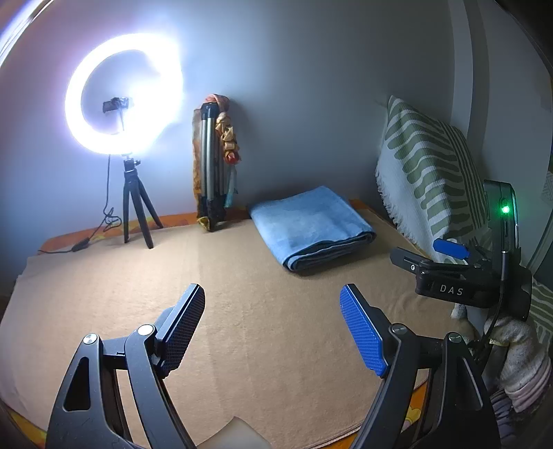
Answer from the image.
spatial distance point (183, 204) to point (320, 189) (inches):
15.2
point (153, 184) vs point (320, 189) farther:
point (320, 189)
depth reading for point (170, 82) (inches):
13.4
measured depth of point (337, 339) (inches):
10.5
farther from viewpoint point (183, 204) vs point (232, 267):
point (183, 204)
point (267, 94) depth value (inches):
17.6
